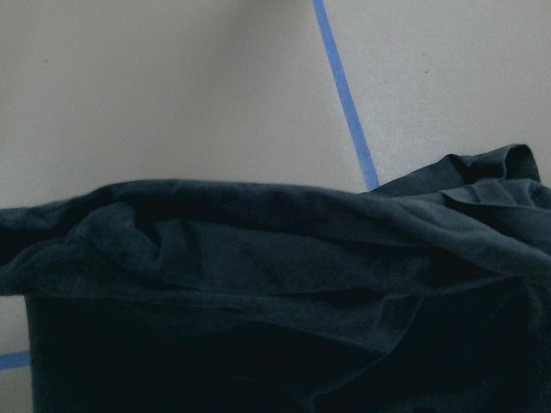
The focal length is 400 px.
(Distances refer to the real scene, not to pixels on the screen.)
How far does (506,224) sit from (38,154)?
0.37 m

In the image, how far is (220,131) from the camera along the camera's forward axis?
33.9 centimetres

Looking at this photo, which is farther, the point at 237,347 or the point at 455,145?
the point at 455,145

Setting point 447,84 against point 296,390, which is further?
point 447,84

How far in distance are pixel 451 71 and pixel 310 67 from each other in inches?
4.84

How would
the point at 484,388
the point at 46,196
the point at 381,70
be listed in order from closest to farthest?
the point at 484,388 → the point at 46,196 → the point at 381,70

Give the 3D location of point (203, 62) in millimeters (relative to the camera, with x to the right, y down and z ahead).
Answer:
(-69, -135, 375)

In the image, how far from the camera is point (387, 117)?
0.33m

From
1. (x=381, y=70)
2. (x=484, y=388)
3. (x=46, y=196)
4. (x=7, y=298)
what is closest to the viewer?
(x=484, y=388)

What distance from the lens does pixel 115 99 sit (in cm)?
36.5

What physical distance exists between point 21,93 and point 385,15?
0.36 metres

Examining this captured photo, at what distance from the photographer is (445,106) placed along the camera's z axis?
1.084 feet

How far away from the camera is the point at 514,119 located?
1.045ft

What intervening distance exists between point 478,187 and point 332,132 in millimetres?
117

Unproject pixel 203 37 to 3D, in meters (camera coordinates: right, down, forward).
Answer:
(-0.071, -0.164, 0.390)

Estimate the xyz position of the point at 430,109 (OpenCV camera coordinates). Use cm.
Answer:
(12.8, -7.9, 33.0)

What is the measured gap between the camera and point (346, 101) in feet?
1.12

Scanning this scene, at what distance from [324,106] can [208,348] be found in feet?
0.70

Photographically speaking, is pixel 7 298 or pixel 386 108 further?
pixel 386 108

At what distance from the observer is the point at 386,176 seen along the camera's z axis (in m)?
0.30

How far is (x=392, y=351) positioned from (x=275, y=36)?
296 millimetres

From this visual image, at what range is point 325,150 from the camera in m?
0.32

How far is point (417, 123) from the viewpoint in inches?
12.80
